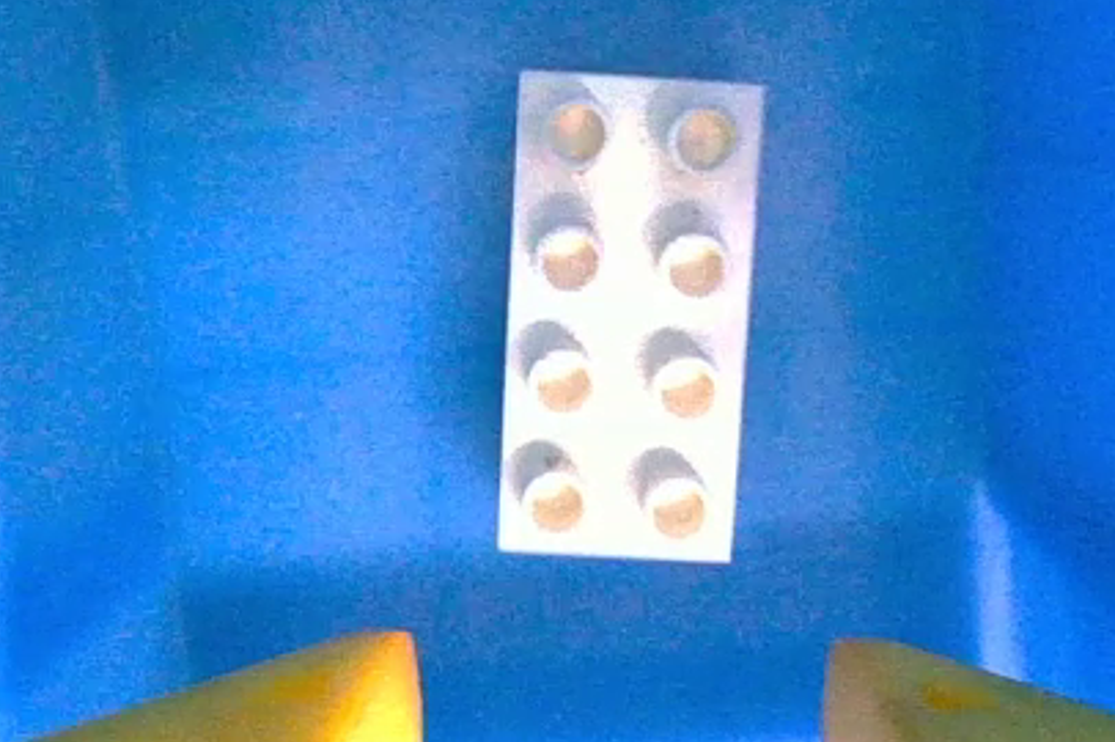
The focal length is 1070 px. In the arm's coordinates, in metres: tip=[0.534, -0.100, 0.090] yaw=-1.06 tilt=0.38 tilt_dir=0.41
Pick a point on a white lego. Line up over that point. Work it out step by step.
White lego: pixel (638, 166)
Spot straight below the gripper: (605, 521)
Gap right in the picture ≈ 0.004 m
Gap up in the picture ≈ 0.047 m
Picture right, in the arm's axes = (cos(yaw), sin(yaw)) = (cos(-1.06), sin(-1.06)) = (0.489, -0.872)
Picture up, in the arm's axes = (-sin(yaw), cos(yaw)) = (0.872, 0.489)
Move = gap right * picture right + gap up * picture up = 0.004 * (0.489, -0.872) + 0.047 * (0.872, 0.489) = (0.043, 0.019) m
New position = tip + move = (0.534, -0.100) + (0.043, 0.019) = (0.577, -0.081) m
Length of the move = sqrt(0.043^2 + 0.019^2) = 0.047 m
Lined up before the move (within 0.02 m)? 0.047 >= 0.02, so no
